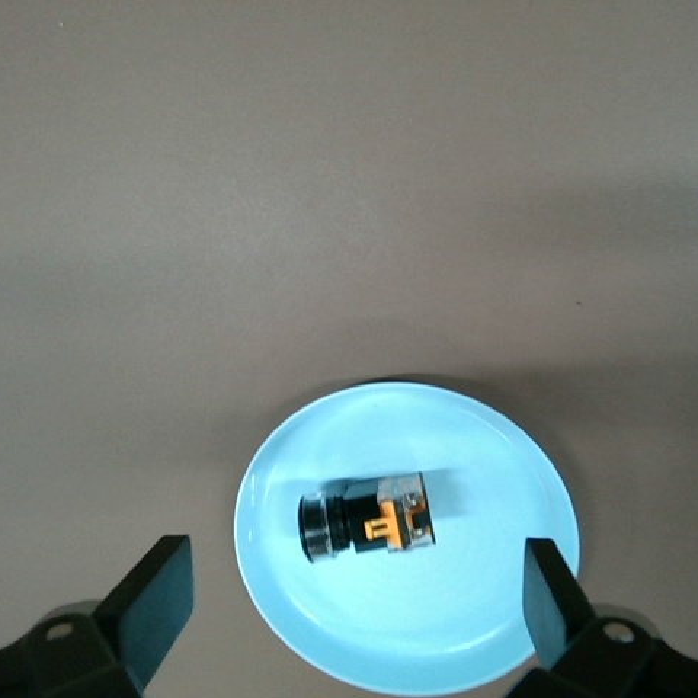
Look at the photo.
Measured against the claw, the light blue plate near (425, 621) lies right.
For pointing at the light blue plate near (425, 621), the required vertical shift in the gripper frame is down.
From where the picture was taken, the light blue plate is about 0.33m away.
